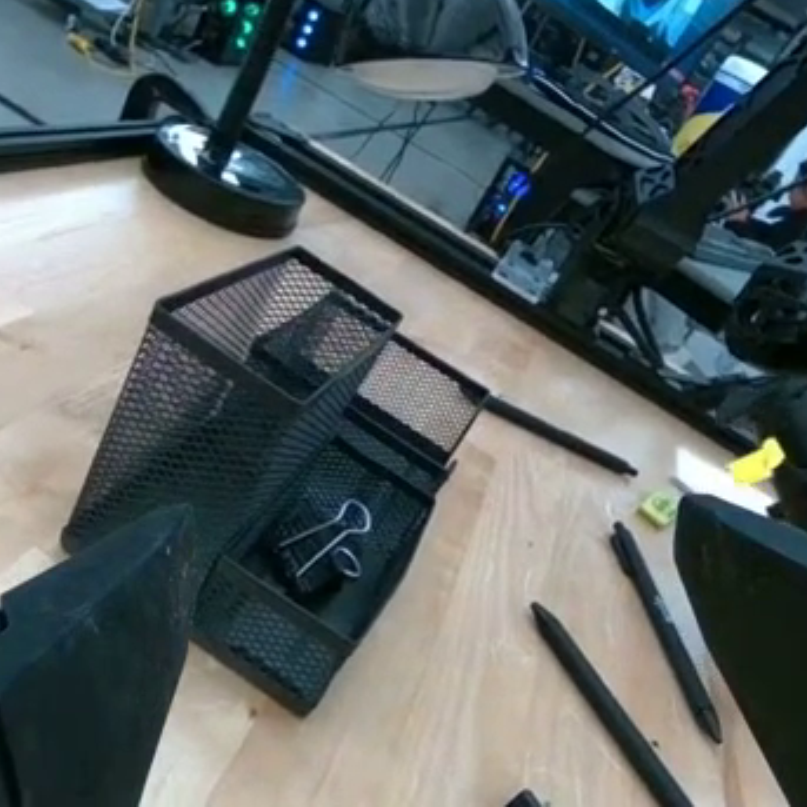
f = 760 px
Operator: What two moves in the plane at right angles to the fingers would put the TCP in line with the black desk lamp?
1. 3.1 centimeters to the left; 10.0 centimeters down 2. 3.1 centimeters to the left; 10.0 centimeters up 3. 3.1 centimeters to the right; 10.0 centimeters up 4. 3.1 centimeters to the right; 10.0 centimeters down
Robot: 3
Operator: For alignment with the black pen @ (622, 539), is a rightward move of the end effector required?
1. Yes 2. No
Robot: 1
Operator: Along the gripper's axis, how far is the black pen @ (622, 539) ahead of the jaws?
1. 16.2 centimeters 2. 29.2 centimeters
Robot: 2
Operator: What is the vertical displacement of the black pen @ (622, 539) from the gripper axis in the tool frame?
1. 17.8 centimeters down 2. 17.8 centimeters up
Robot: 1
